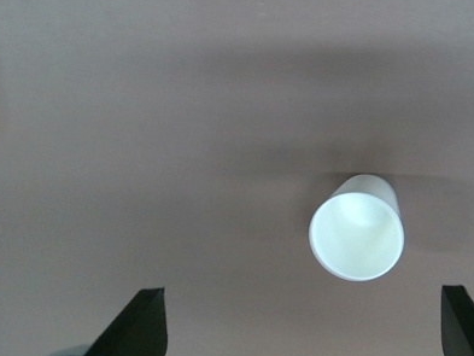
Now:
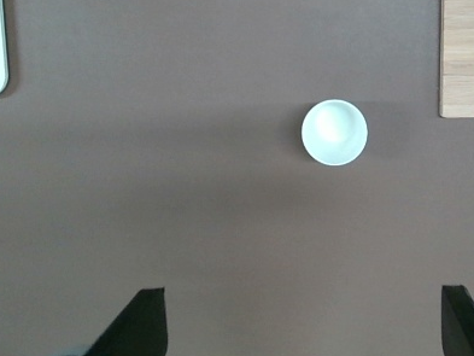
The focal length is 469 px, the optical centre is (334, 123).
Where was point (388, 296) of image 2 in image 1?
out of view
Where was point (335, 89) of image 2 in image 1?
[370, 158]
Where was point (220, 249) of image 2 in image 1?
[222, 339]
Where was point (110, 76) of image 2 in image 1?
[90, 126]
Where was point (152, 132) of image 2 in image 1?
[140, 195]
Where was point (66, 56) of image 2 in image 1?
[41, 99]
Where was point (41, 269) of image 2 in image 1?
[29, 336]
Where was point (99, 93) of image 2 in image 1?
[79, 145]
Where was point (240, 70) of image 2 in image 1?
[244, 126]
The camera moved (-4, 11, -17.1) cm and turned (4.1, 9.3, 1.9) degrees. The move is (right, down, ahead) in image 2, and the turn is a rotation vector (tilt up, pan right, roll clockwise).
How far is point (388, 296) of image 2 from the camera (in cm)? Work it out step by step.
In image 1: out of view, so can't triangulate
Depth ~ 65.5 cm
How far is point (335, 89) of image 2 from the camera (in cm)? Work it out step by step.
In image 1: (370, 158)
Lens distortion: small
With the camera's turn undone = (370, 158) rotated by (-4.1, -9.3, -1.9) degrees = (295, 192)
Parallax in y = 192 - 89 = 103 px
Pixels from centre = 192 - 123 = 69 px
Depth = (focal length * move down - pixels from centre * move ahead) / parallax = (469 * 11 - 69 * (-17.1)) / 103 = (5159 - (-1179.9)) / 103 = 6338.9 / 103 = 61.5 cm
